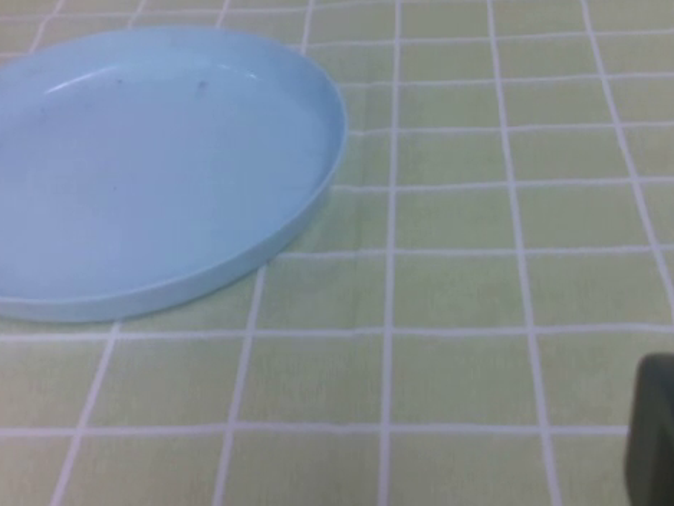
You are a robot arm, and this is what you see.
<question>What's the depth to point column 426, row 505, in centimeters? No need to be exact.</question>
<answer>26</answer>
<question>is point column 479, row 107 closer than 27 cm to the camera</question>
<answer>No</answer>
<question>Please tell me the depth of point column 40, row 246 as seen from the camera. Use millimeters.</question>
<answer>373</answer>
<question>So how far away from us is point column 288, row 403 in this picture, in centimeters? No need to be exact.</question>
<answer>30</answer>
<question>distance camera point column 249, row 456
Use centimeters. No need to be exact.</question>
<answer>28</answer>
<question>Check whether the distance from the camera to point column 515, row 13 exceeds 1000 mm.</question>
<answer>No</answer>
